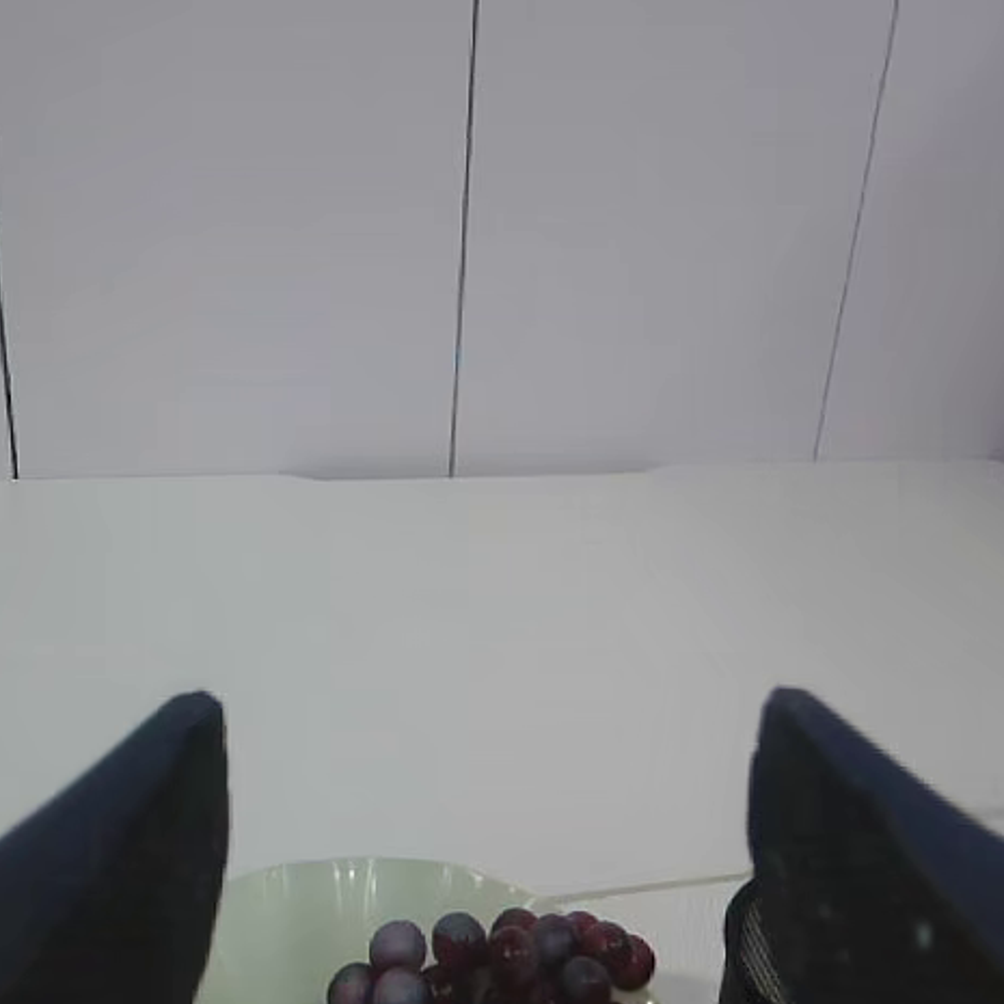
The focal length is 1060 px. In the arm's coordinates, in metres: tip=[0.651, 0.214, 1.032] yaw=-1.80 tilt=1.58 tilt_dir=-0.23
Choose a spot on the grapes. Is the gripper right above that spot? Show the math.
Grapes: pixel (502, 966)
Going straight down, the gripper lands: below the picture
Gap right in the picture ≈ 0.023 m
Gap up in the picture ≈ 0.173 m
Picture right, in the arm's axes = (cos(yaw), sin(yaw)) = (cos(-1.80), sin(-1.80)) = (-0.227, -0.974)
Picture up, in the arm's axes = (-sin(yaw), cos(yaw)) = (0.974, -0.227)
Move = gap right × picture right + gap up × picture up = 0.023 × (-0.227, -0.974) + 0.173 × (0.974, -0.227) = (0.163, -0.062) m
Goal = tip + move = (0.651, 0.214) + (0.163, -0.062) = (0.814, 0.152) m
Distance to move = √(0.163² + (-0.062)²) = 0.174 m
Lined up (within 0.02 m)? 0.174 ≥ 0.02, so no
